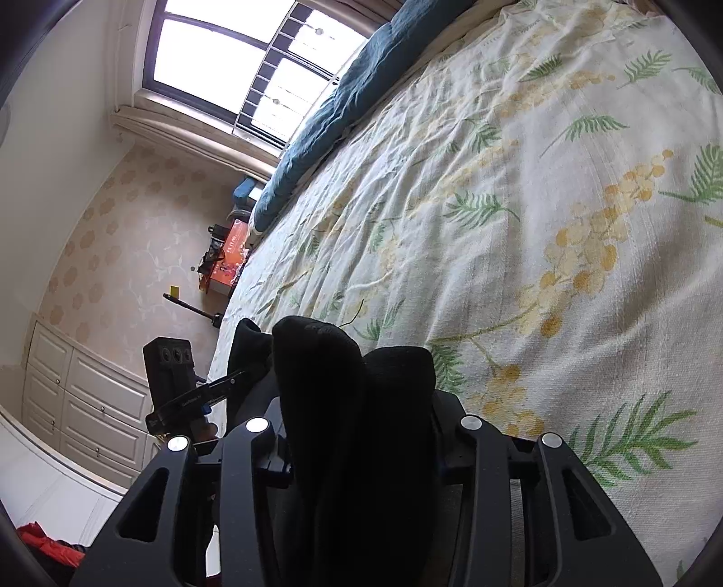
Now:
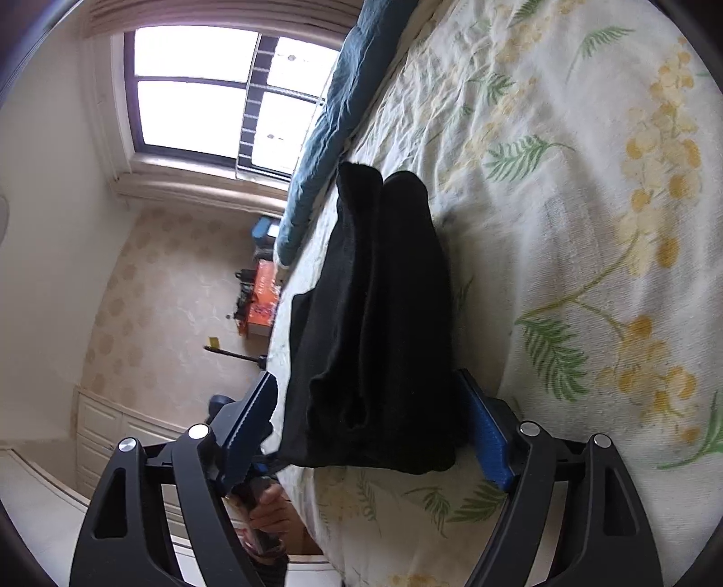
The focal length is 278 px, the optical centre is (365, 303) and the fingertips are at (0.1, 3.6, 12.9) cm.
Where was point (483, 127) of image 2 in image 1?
[460, 170]
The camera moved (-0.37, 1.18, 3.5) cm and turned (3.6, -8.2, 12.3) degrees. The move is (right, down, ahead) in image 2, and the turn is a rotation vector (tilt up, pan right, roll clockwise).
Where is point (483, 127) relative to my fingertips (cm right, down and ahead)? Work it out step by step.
Same point in image 1: (460, 170)
Lens distortion: too large to triangulate
Estimated depth ≈ 14.4 cm
Right of the camera ≈ 7.8 cm
Down from the camera ≈ -11.6 cm
Offset = (right, down, depth) − fingertips = (7.8, -11.6, 14.4) − (0.1, 3.6, 12.9) = (7.7, -15.2, 1.5) cm
Between the fingers? no
